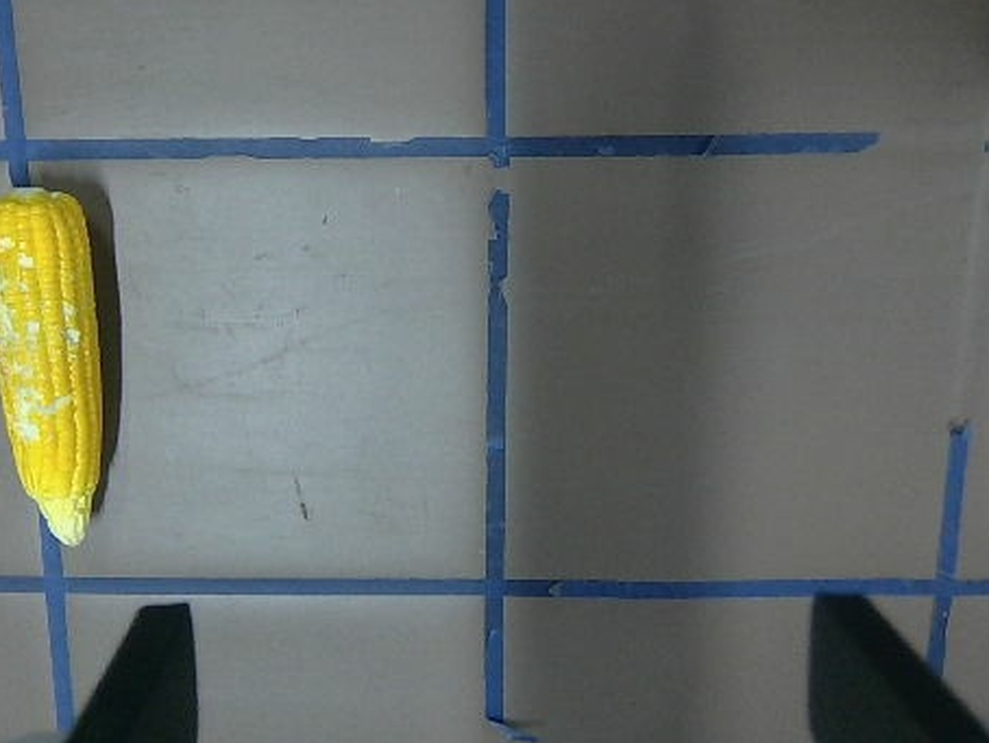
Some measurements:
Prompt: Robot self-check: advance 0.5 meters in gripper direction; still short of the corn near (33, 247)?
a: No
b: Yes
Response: a

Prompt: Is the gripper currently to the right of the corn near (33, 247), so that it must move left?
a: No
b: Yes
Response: b

